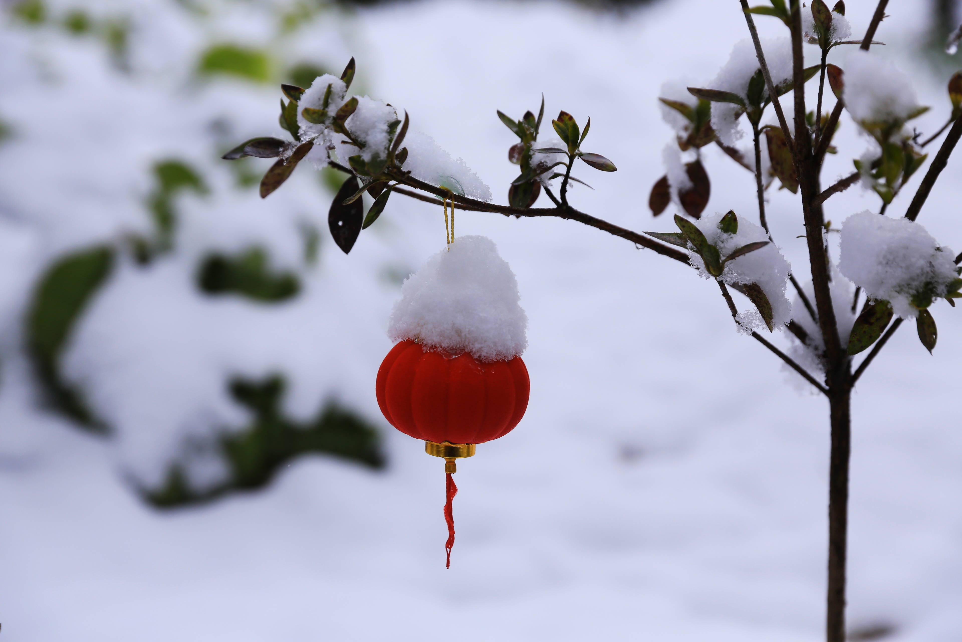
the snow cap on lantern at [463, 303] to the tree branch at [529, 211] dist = 37 millimeters.
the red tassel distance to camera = 307 millimeters.
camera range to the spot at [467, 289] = 286 millimeters.
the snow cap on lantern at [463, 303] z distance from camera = 283 millimeters.
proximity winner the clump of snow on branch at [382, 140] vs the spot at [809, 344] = The clump of snow on branch at [382, 140].
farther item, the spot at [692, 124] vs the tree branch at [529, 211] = The spot at [692, 124].
